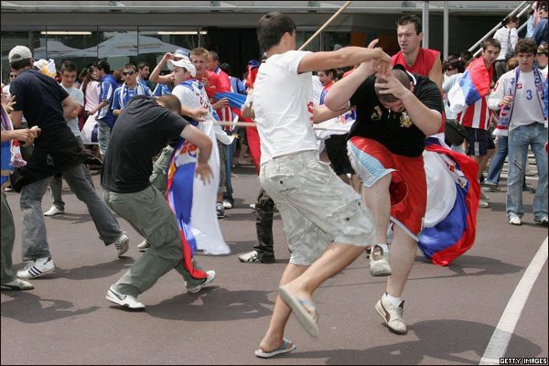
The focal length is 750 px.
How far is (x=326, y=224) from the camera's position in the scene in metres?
4.23

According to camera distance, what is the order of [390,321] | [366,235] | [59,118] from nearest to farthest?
[366,235] → [390,321] → [59,118]

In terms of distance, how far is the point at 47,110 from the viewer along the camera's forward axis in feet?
22.1

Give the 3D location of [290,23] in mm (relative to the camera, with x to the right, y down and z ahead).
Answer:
(96, -956, 4469)

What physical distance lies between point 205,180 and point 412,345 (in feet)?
5.97

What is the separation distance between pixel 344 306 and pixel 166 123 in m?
1.91

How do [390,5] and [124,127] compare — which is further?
[390,5]

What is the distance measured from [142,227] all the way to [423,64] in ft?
8.53

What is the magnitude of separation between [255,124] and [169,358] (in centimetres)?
155

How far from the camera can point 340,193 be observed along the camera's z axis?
4.23 meters

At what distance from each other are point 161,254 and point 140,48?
52.3 ft

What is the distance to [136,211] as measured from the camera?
569 centimetres

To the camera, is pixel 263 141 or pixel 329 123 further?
pixel 329 123

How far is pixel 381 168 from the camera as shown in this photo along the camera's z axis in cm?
495

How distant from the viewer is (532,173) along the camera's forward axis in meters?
13.1

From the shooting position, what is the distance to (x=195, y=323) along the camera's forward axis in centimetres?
529

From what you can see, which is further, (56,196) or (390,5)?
(390,5)

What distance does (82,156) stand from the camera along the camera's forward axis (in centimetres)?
705

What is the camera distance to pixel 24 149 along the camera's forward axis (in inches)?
380

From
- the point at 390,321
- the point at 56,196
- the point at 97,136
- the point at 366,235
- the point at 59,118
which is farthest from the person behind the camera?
the point at 97,136

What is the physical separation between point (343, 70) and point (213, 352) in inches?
302

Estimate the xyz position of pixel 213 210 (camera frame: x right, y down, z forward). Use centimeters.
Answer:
(-43, 20, 532)

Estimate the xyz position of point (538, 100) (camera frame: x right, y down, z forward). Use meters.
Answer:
(3.18, -1.00, 8.98)
